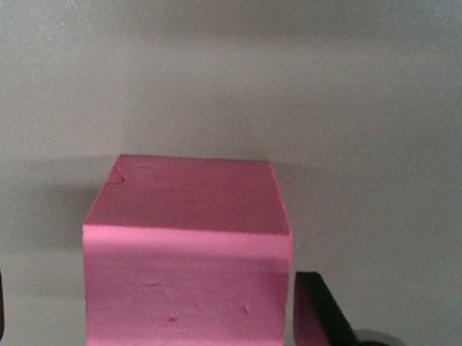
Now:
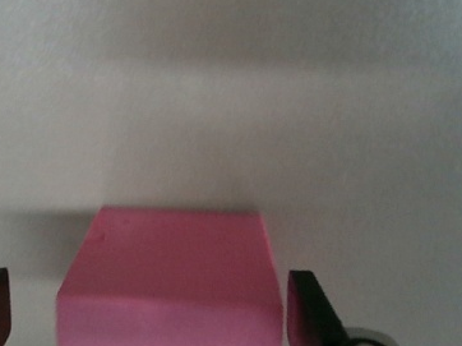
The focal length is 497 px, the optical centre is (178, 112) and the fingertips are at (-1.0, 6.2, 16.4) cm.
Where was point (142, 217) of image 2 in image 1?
[158, 163]
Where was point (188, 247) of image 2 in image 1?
[202, 189]
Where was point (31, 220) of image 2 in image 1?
[49, 176]
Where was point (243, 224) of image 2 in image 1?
[253, 170]
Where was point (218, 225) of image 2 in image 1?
[231, 172]
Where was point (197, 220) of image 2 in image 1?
[210, 167]
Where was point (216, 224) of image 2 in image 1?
[228, 171]
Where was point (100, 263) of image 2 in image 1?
[120, 202]
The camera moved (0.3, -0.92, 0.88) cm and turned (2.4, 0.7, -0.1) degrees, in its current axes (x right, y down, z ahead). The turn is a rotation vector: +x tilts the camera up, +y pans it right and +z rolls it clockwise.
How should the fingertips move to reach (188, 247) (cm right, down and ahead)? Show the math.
Same point in image 1: (202, 189)
Lens distortion: small
Corrected for the turn = (202, 189) rotated by (-2.4, -0.7, 0.1) degrees = (196, 210)
Disparity in y = 210 - 247 = -37 px
Pixels from centre = 210 - 112 = 98 px
Depth = (focal length * move down - pixels from centre * move ahead) / disparity = (497 * (-0.92) - 98 * 0.88) / (-37) = (-457.24 - 86.24) / (-37) = -543.48 / (-37) = 14.7 cm
Right of the camera = (x - centre x) * depth / focal length = (188 - 178) * 14.7 / 497 = 0.3 cm
Down from the camera = (y - centre y) * depth / focal length = (247 - 112) * 14.7 / 497 = 4.0 cm
From the fingertips = (right, down, depth) - fingertips = (0.3, 4.0, 14.7) - (-1.0, 6.2, 16.4) = (1.3, -2.2, -1.7) cm
Would closing now pinch that exact spot? no
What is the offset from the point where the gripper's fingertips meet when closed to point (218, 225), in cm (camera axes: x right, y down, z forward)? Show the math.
Same point in image 1: (231, 172)
Lens distortion: small
Corrected for the turn = (231, 172) rotated by (-2.4, -0.7, 0.1) degrees = (225, 193)
Disparity in y = 193 - 225 = -32 px
Pixels from centre = 193 - 112 = 81 px
Depth = (focal length * move down - pixels from centre * move ahead) / disparity = (497 * (-0.92) - 81 * 0.88) / (-32) = (-457.24 - 71.28) / (-32) = -528.52 / (-32) = 16.5 cm
Right of the camera = (x - centre x) * depth / focal length = (218 - 178) * 16.5 / 497 = 1.3 cm
Down from the camera = (y - centre y) * depth / focal length = (225 - 112) * 16.5 / 497 = 3.8 cm
From the fingertips = (right, down, depth) - fingertips = (1.3, 3.8, 16.5) - (-1.0, 6.2, 16.4) = (2.3, -2.4, 0.1) cm
Would closing now pinch that exact spot? no
